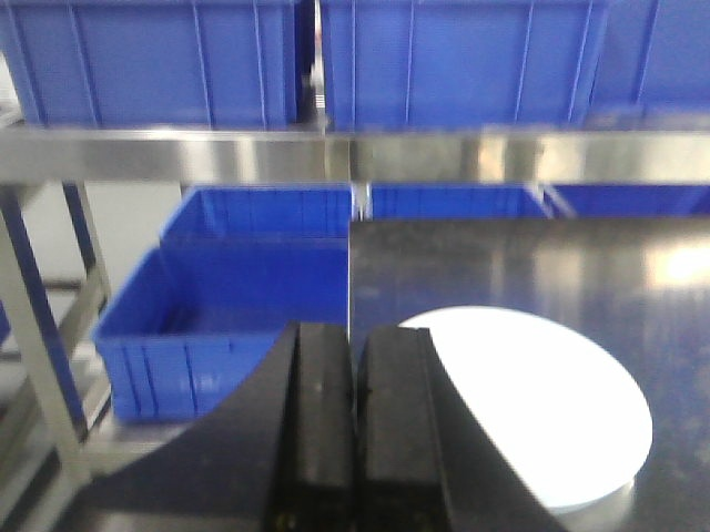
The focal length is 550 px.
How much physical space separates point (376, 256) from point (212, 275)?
2.369ft

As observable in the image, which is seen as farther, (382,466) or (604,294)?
(604,294)

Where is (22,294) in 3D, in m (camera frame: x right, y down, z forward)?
(-0.444, 0.072, 0.765)

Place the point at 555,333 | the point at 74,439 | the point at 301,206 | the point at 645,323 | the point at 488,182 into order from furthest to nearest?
the point at 301,206 > the point at 74,439 > the point at 488,182 > the point at 645,323 > the point at 555,333

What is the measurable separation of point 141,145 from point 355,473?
0.620 m

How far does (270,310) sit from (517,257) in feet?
2.577

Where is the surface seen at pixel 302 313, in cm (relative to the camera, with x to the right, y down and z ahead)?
(-9.2, 16.2, 125.0)

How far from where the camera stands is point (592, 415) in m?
0.380

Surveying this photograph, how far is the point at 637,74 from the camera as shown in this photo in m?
0.758

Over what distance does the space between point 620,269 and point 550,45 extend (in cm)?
27.5

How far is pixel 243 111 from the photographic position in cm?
66.1

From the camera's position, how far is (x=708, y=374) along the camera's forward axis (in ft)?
1.373

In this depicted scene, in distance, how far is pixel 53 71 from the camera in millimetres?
636

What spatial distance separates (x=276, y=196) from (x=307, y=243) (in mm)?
406

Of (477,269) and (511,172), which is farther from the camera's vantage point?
(511,172)

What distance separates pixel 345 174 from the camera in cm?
64.8

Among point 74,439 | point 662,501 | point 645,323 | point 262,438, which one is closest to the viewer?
point 262,438

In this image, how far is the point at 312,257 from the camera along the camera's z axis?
120.5 cm

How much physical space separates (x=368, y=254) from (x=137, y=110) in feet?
1.091

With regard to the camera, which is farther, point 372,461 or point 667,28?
point 667,28

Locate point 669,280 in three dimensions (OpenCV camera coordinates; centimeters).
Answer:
(31.7, 3.7, 53.5)

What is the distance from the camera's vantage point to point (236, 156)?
641 mm

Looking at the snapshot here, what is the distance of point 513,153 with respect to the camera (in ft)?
2.070
